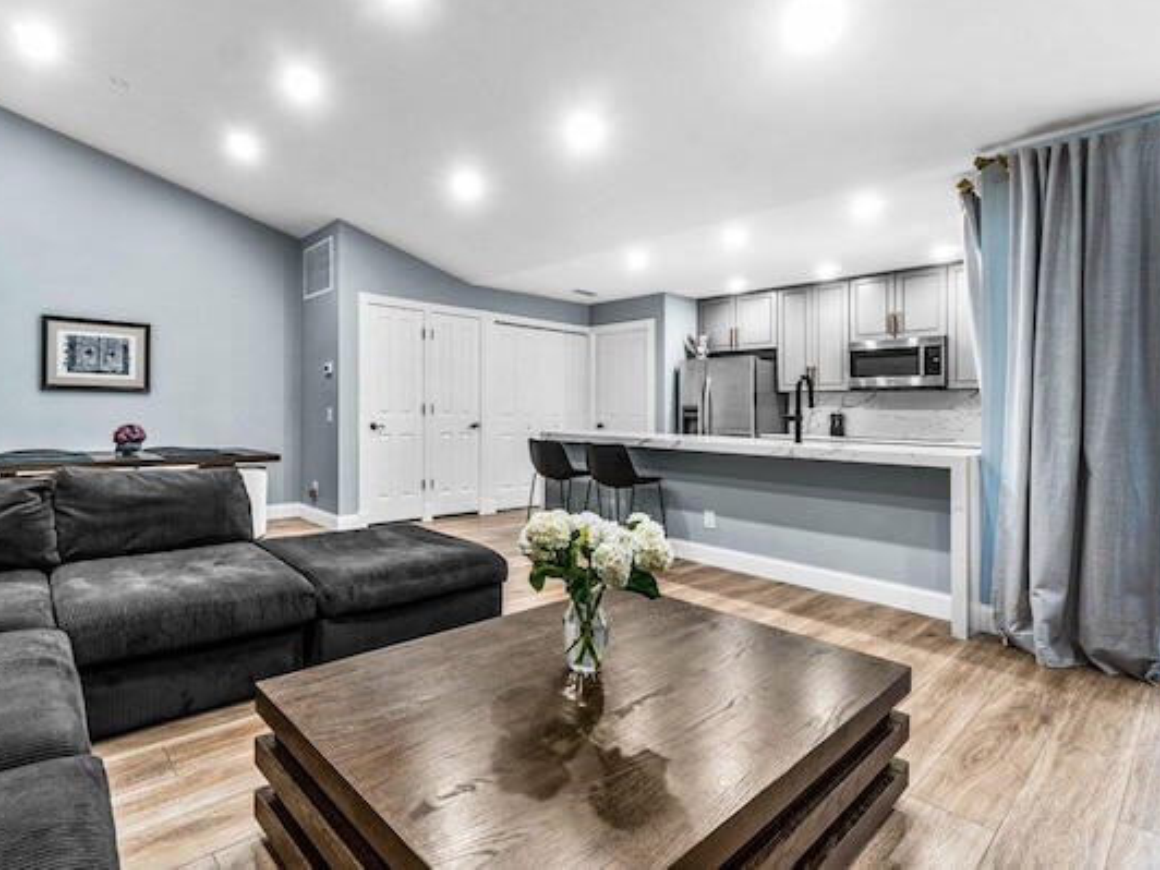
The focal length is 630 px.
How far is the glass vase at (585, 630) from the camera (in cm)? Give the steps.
Endpoints: (593, 598), (593, 677)
Actual span: about 19.0 cm
Span in pixels = 677 - 598 = 79 px
Depth = focal length * actual span / span in pixels = 630 * 19.0 / 79 = 151.5 cm
